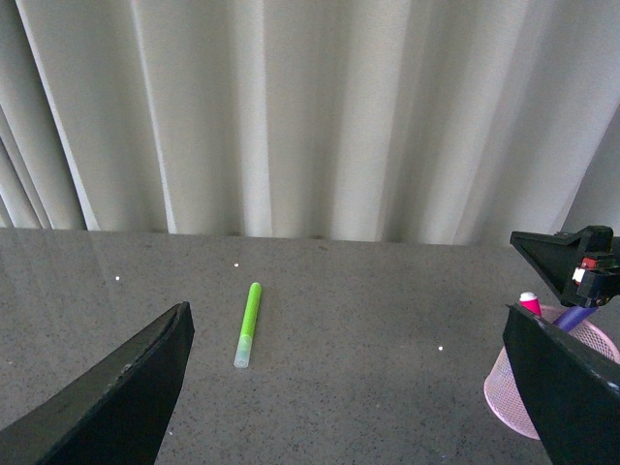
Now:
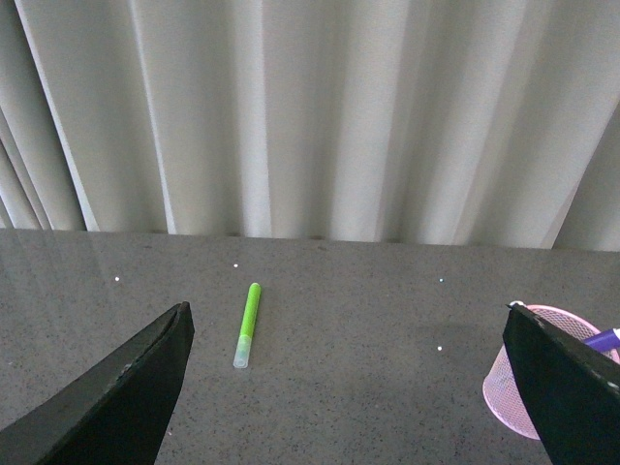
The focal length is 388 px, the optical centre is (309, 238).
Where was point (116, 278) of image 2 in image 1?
[117, 277]
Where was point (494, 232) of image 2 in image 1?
[495, 232]
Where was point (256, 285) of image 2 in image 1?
[256, 284]
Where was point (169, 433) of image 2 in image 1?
[169, 433]
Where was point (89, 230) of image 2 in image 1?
[90, 229]
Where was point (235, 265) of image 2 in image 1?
[236, 265]
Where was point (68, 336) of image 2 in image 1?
[68, 336]
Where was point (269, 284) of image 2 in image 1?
[270, 283]
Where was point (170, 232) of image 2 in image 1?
[171, 231]
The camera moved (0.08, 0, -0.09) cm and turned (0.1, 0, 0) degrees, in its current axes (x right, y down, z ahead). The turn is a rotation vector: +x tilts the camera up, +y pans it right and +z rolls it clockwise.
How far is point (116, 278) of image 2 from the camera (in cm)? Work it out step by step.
Match in image 1: (117, 277)
Lens distortion: small
Corrected for the turn = (117, 277) rotated by (-0.1, 0, 0) degrees = (117, 278)
Shift in x = 117 - 116 = 1 px, too small to triangulate
Estimated depth ~ 54.6 cm
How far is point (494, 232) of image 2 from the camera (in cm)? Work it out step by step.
Match in image 1: (495, 232)
Lens distortion: small
Corrected for the turn = (495, 232) rotated by (-0.1, 0, 0) degrees = (495, 233)
Shift in x = 495 - 494 = 1 px, too small to triangulate
Estimated depth ~ 69.4 cm
